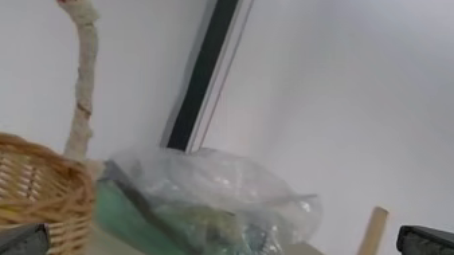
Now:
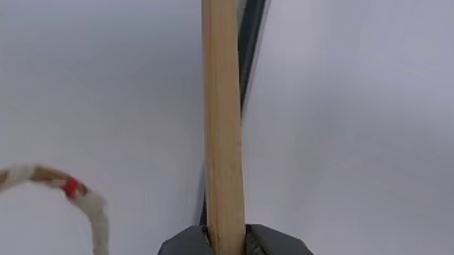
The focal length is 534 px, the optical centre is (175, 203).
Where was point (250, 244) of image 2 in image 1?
on the gripper
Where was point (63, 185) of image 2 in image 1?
out of view
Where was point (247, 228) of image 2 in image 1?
on the gripper
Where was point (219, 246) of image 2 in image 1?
on the gripper
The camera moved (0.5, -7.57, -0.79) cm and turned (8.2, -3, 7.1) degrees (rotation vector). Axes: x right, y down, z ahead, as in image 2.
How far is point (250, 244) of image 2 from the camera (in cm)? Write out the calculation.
In image 1: it moves with the camera, so can't triangulate
Estimated depth ≈ 8.8 cm
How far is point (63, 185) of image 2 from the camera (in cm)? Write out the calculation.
In image 1: out of view, so can't triangulate
Estimated depth ≈ 39.9 cm
